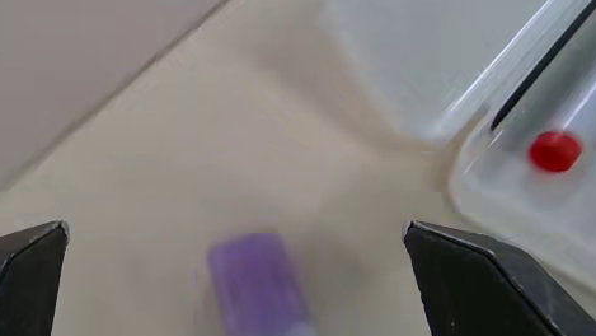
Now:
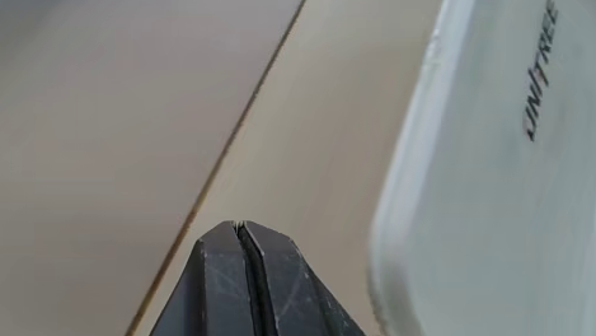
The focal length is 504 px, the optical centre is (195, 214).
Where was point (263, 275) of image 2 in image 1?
on the gripper
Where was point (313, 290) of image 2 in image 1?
on the gripper
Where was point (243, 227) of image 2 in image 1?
on the gripper
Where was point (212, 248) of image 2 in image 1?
on the gripper
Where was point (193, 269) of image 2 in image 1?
on the gripper
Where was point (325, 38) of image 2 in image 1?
out of view
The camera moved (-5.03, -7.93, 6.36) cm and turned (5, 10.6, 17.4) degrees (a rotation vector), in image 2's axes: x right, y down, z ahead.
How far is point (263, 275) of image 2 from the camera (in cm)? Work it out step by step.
Match in image 1: it moves with the camera, so can't triangulate
Depth ≈ 7.4 cm
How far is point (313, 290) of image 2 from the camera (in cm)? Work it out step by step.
Match in image 1: it moves with the camera, so can't triangulate
Depth ≈ 7.4 cm
